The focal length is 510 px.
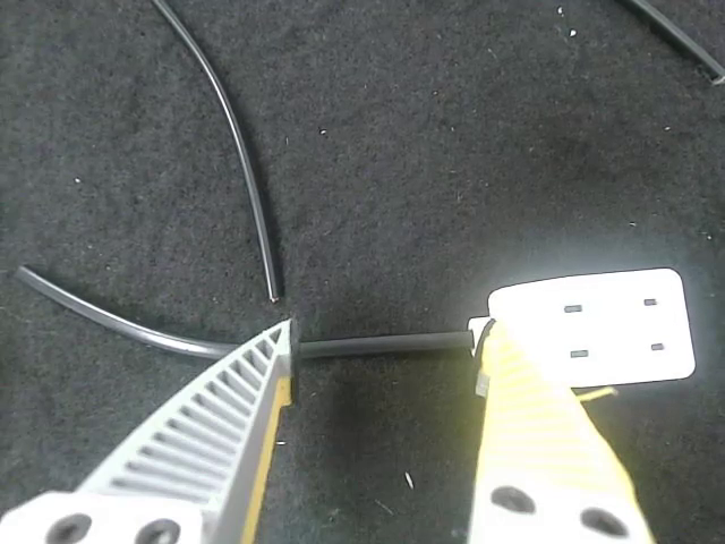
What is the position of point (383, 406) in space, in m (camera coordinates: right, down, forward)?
(0.010, 0.040, 0.145)

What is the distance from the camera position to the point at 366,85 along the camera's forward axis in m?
0.162

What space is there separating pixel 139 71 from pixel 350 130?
0.066 m

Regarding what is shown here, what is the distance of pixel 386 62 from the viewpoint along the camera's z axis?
16.4 cm

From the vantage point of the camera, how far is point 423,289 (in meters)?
0.152

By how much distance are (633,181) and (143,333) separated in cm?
15.4

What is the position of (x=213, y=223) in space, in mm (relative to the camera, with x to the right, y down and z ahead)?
(-39, -12, 150)

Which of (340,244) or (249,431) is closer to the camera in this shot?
(249,431)

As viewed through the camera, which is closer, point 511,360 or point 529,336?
point 511,360

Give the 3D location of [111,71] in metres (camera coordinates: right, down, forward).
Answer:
(-0.071, -0.058, 0.156)

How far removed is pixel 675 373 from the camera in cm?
13.4

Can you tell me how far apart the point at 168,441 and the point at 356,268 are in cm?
7.8

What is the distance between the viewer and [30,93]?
0.502 ft

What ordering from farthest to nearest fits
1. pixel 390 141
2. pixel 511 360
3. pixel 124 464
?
pixel 390 141 → pixel 511 360 → pixel 124 464

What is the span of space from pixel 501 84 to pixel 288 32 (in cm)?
7.0

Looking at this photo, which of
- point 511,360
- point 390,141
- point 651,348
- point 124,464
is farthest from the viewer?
point 390,141

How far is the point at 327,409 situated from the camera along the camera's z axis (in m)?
0.144

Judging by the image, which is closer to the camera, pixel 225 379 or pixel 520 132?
pixel 225 379

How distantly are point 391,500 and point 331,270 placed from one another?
65mm

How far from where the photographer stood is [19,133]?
0.495 ft

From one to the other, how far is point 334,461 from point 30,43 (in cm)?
15.3

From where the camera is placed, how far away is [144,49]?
15.8 cm

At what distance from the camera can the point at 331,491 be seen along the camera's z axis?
0.140 metres
